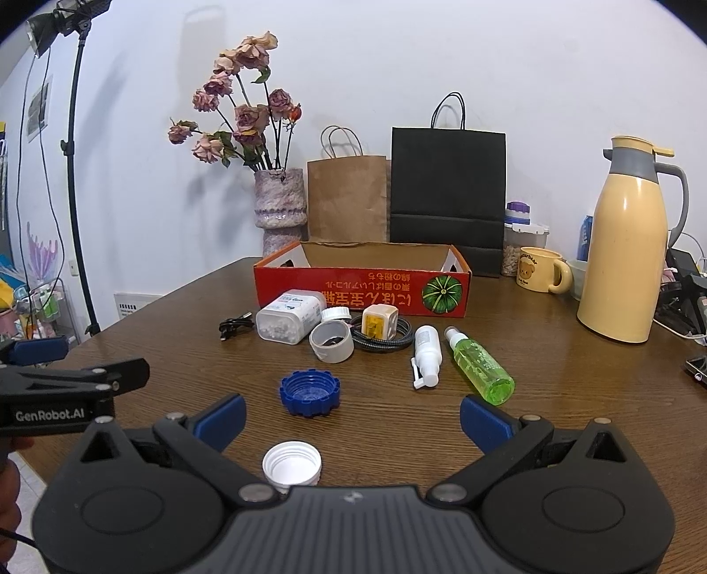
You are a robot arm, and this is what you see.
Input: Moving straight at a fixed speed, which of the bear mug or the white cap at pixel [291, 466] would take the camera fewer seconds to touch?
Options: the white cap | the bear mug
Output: the white cap
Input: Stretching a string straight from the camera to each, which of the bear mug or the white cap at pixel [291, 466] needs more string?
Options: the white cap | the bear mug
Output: the bear mug
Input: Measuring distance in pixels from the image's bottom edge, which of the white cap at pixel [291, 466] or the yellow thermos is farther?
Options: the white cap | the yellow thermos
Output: the yellow thermos
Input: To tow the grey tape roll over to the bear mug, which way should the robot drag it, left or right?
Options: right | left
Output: right
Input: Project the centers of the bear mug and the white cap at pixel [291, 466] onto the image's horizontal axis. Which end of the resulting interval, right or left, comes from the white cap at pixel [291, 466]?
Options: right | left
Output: left
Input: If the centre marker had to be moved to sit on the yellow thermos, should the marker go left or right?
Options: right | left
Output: right
